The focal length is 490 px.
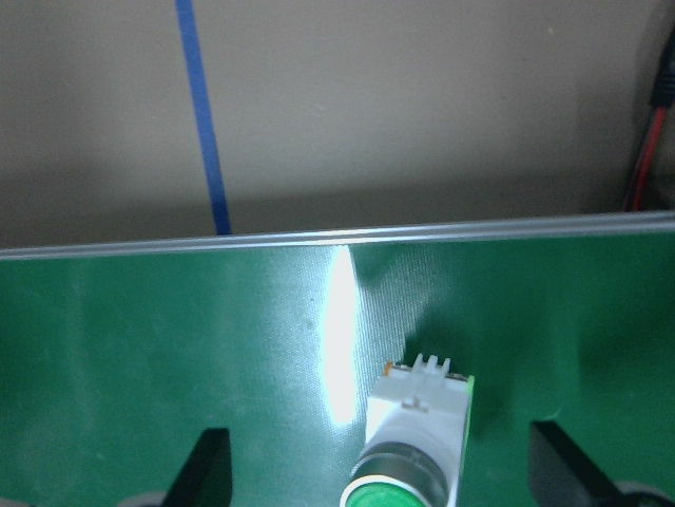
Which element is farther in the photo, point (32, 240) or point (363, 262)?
point (32, 240)

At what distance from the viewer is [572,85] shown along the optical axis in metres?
0.200

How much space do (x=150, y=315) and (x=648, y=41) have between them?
9.26 inches

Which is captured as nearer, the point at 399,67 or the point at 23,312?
the point at 399,67

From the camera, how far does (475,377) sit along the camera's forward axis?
0.582ft

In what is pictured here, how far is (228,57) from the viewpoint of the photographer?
246mm

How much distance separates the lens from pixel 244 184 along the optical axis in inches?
10.31

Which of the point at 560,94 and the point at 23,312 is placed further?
the point at 23,312

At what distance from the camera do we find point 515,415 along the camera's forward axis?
0.577ft

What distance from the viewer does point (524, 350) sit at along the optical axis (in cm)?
16.8

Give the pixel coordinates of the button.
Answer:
(413, 445)

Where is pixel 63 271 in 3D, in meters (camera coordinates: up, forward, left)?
(-0.009, 0.232, 0.132)

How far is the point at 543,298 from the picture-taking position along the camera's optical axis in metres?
0.161

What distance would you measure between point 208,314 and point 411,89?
0.135 metres

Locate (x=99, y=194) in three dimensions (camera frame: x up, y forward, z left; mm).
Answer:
(35, 297, 147)

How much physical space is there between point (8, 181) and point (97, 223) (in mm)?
74

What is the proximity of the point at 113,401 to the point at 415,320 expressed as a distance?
164 millimetres

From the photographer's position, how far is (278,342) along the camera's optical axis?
20.3 cm
